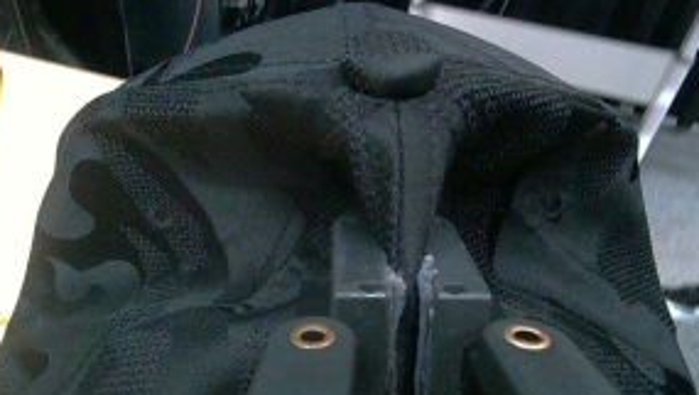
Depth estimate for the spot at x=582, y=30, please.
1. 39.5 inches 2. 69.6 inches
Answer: 2
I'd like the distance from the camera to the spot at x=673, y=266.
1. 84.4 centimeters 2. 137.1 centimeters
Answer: 2
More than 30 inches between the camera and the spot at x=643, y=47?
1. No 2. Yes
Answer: 2
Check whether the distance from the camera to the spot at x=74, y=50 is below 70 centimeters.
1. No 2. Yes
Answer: 1
